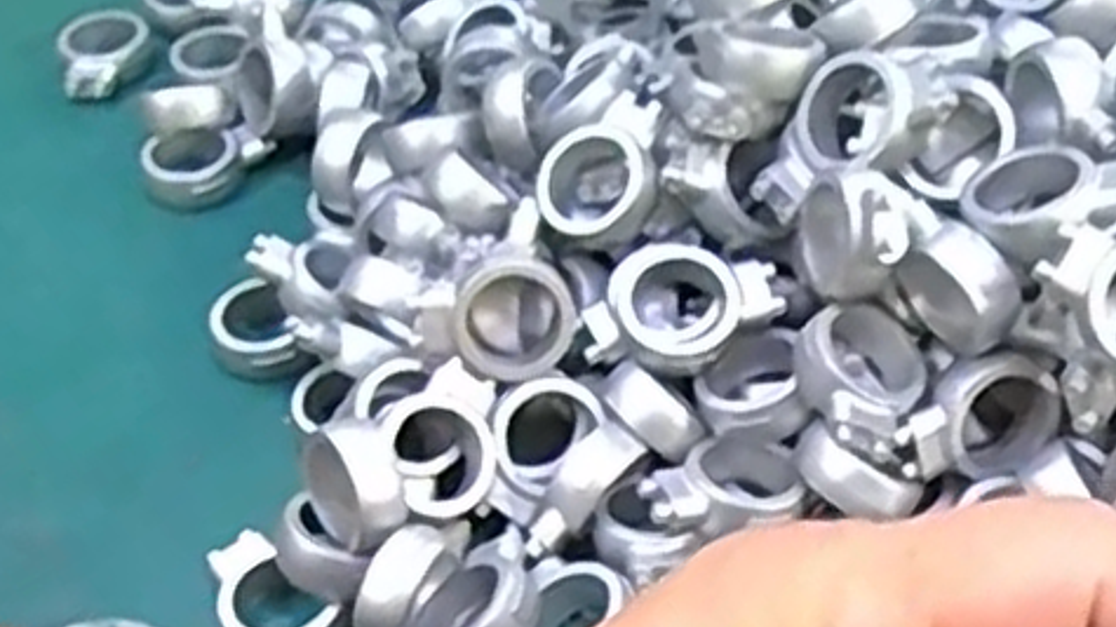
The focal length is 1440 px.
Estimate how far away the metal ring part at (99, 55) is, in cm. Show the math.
Endpoints: (56, 51), (155, 51)
Actual span ≈ 2.9 cm
Span in the image = 155 - 56 = 99 px
Distance = focal length * actual span / span in the image = 1440 * 2.9 / 99 = 42.2 cm
